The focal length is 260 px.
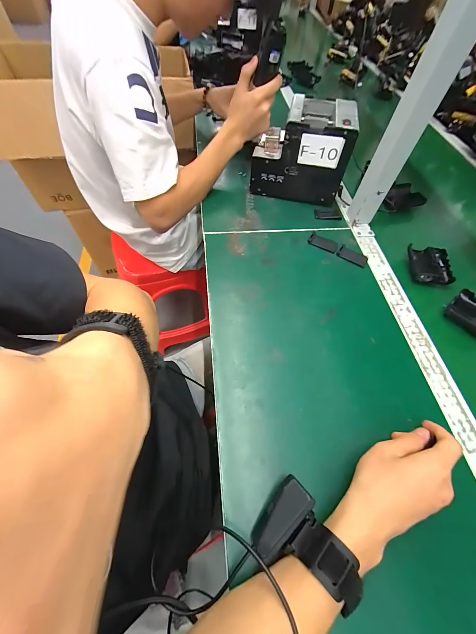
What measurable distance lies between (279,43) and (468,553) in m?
0.755

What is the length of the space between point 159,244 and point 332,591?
0.700m

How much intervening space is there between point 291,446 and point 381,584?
16.4 cm

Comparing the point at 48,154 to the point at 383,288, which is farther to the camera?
the point at 48,154

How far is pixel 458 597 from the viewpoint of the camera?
26.5 centimetres

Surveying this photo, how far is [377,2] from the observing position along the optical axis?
107.5cm

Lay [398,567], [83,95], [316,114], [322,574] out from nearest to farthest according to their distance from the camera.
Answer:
[322,574]
[398,567]
[83,95]
[316,114]

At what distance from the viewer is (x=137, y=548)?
0.857 feet

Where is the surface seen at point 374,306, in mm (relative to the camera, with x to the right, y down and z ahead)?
(229, -18, 433)

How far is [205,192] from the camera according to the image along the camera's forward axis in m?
0.539

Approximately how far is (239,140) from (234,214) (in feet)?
0.499

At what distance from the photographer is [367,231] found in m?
0.524

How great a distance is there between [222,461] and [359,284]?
0.353m

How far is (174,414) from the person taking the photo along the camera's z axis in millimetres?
425

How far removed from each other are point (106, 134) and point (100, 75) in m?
0.073

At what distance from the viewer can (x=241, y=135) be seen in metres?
0.530

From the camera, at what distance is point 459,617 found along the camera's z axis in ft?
0.833

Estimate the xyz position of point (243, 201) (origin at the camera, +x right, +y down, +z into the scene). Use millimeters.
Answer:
(12, -248, 556)

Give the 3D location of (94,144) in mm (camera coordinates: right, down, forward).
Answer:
(-264, -318, 482)

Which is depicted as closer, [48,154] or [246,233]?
[246,233]

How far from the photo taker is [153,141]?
1.467ft

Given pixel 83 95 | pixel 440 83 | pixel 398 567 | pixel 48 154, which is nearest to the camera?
pixel 398 567

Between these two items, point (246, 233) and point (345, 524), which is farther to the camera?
point (246, 233)
